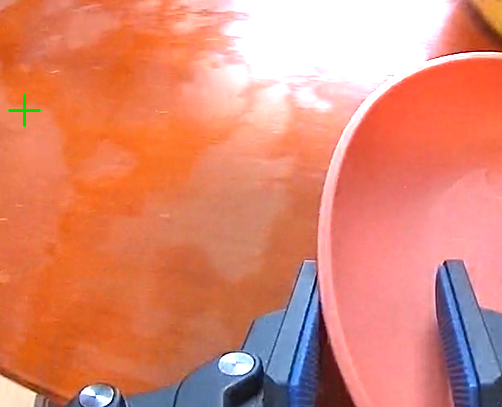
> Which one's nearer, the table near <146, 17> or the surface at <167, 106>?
the surface at <167, 106>
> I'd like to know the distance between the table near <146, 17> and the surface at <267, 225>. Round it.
approx. 12 cm
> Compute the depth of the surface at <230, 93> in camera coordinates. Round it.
approx. 18 cm
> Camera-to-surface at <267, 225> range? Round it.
approx. 15 cm
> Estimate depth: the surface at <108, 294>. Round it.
approx. 14 cm
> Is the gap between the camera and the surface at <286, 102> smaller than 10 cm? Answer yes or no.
no
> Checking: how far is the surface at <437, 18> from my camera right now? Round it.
approx. 19 cm
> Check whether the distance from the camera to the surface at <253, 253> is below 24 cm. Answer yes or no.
yes
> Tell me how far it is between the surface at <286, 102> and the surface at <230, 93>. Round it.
approx. 2 cm
